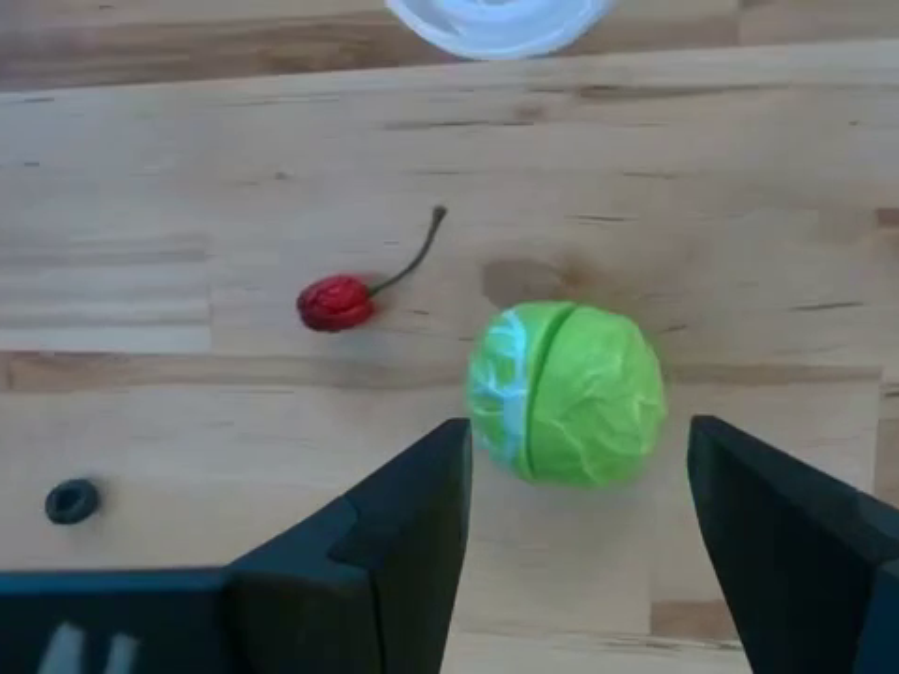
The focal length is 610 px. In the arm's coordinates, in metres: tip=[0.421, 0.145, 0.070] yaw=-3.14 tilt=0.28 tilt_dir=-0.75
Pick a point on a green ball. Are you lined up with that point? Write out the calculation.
Green ball: pixel (566, 390)
Spot straight below the gripper: (600, 391)
Error right in the image ≈ -0.009 m
Error up in the image ≈ 0.000 m
Image right, in the arm's axes = (cos(yaw), sin(yaw)) = (cos(-3.14), sin(-3.14)) = (-1.000, -0.002)
Image up, in the arm's axes = (-sin(yaw), cos(yaw)) = (0.002, -1.000)
Move = error right × image right + error up × image up = -0.009 × (-1.000, -0.002) + 0.000 × (0.002, -1.000) = (0.009, 0.000) m
Goal = tip + move = (0.421, 0.145) + (0.009, 0.000) = (0.430, 0.145) m
Length of the move = √(0.009² + 0.000²) = 0.009 m
Lined up (within 0.02 m)? 0.009 < 0.02, so yes
